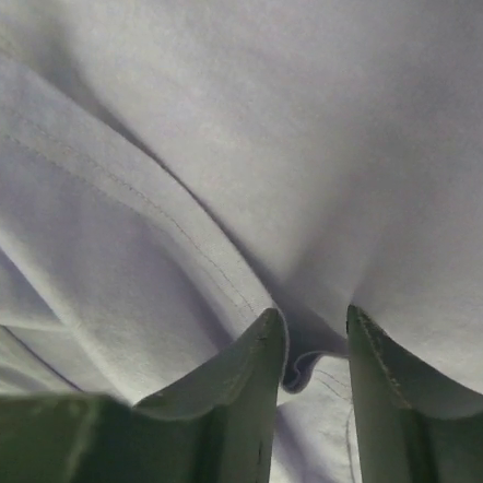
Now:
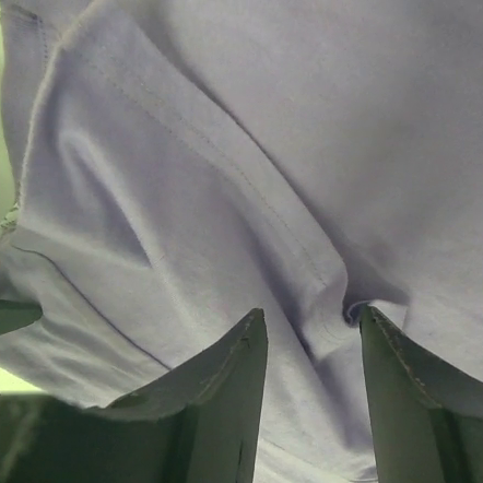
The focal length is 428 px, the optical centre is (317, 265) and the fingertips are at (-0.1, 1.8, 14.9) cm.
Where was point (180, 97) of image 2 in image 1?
[93, 142]
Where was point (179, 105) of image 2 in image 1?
[93, 151]
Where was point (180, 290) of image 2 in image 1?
[106, 357]
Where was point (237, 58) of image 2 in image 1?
[155, 97]
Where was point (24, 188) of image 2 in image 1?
out of view
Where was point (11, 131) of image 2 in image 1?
out of view
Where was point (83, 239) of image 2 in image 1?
out of view
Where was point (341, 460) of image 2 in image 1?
out of view
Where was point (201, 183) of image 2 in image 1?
[125, 234]
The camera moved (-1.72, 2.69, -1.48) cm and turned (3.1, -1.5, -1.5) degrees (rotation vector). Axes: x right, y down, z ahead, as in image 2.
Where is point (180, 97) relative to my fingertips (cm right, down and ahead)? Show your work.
In image 1: (93, 142)
Lens distortion: small
With the camera's turn undone = (93, 142) rotated by (-3.1, 1.5, 1.5) degrees = (113, 163)
Shift in x = 113 - 180 = -67 px
Pixels from centre = 113 - 317 = -204 px
Depth = (focal length × move right - pixels from centre × move ahead) / shift = (428 × (-1.72) - (-204) × (-1.48)) / (-67) = (-736.16 - 301.92) / (-67) = -1038.08 / (-67) = 15.5 cm
Right of the camera = (x - centre x) × depth / focal length = (180 - 317) × 15.5 / 428 = -5.0 cm
Down from the camera = (y - centre y) × depth / focal length = (97 - 265) × 15.5 / 428 = -6.1 cm
Offset = (right, down, depth) - fingertips = (-5.0, -6.1, 15.5) - (-0.1, 1.8, 14.9) = (-4.9, -7.9, 0.6) cm
Would the fingertips close on that exact spot? no
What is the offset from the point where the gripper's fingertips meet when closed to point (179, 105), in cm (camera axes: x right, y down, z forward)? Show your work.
In image 1: (93, 151)
Lens distortion: small
With the camera's turn undone = (93, 151) rotated by (-3.1, 1.5, 1.5) degrees = (113, 171)
Shift in x = 113 - 179 = -66 px
Pixels from centre = 113 - 317 = -204 px
Depth = (focal length × move right - pixels from centre × move ahead) / shift = (428 × (-1.72) - (-204) × (-1.48)) / (-66) = (-736.16 - 301.92) / (-66) = -1038.08 / (-66) = 15.7 cm
Right of the camera = (x - centre x) × depth / focal length = (179 - 317) × 15.7 / 428 = -5.1 cm
Down from the camera = (y - centre y) × depth / focal length = (105 - 265) × 15.7 / 428 = -5.9 cm
Offset = (right, down, depth) - fingertips = (-5.1, -5.9, 15.7) - (-0.1, 1.8, 14.9) = (-5.0, -7.7, 0.8) cm
Would the fingertips close on that exact spot? no
